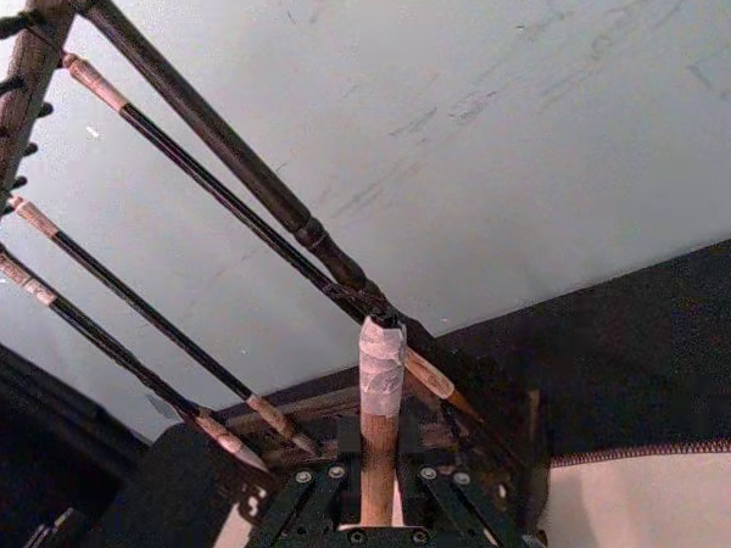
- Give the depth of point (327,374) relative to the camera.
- Looks like 60.0cm.
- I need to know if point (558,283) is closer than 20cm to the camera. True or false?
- false
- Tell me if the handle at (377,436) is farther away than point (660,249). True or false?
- false
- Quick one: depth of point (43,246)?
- Close to 62.3cm.
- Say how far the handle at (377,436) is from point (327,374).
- 46.4cm or so.
